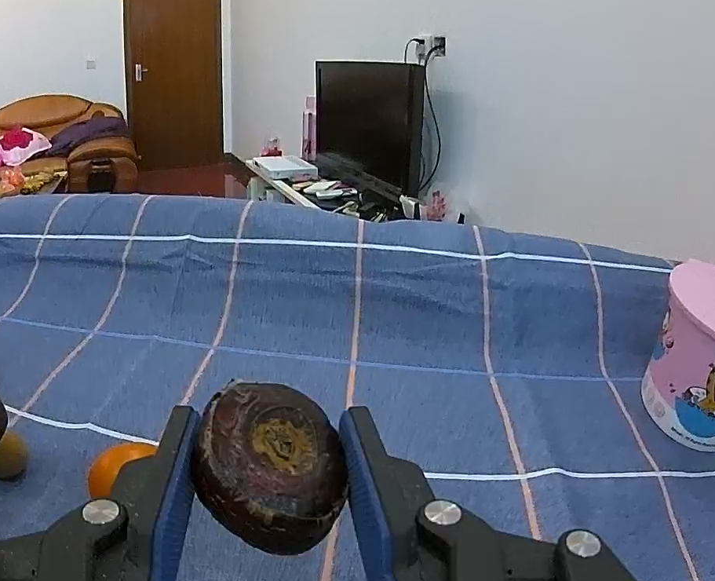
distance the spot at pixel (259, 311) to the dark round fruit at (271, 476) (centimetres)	23.4
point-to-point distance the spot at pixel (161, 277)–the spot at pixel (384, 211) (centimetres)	129.8
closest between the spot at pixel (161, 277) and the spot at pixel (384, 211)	spot at pixel (161, 277)
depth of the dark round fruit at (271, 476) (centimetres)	9.5
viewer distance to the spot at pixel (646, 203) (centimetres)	94.7
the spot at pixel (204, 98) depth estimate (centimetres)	398.2
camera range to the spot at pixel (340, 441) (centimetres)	11.2
